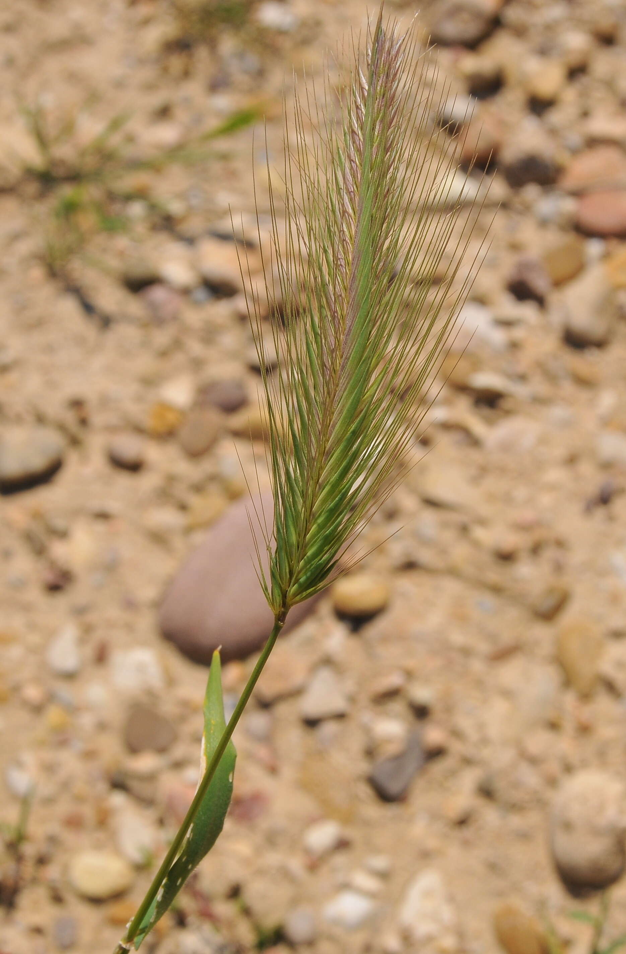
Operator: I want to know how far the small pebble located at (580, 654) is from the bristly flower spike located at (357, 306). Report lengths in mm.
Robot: 135
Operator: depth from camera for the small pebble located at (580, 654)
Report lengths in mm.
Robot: 297
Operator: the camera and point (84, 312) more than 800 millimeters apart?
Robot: No
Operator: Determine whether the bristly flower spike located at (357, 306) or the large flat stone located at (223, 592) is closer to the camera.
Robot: bristly flower spike
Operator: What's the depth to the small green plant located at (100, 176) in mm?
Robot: 359
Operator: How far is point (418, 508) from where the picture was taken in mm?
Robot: 315
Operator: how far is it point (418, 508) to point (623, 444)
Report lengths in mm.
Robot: 53
